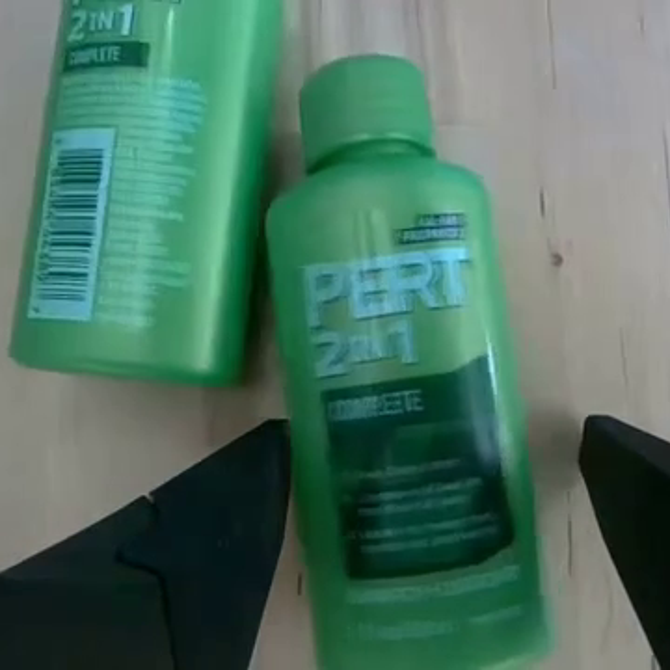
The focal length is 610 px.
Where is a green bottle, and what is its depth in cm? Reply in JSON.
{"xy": [410, 458], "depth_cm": 8.5}
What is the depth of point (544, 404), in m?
0.111
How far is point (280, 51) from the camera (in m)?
0.121
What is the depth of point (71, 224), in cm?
9.3
